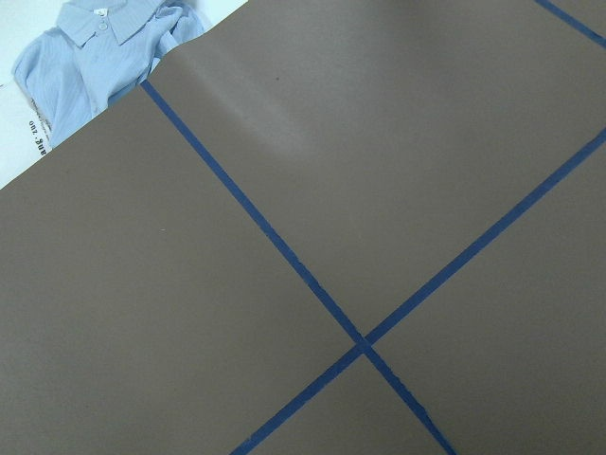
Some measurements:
the spot at (81, 162) to the spot at (374, 429) depth separation ... 0.122 metres
estimated depth of the spot at (483, 136) ... 0.456 metres
the spot at (423, 232) z-depth ... 0.436 metres
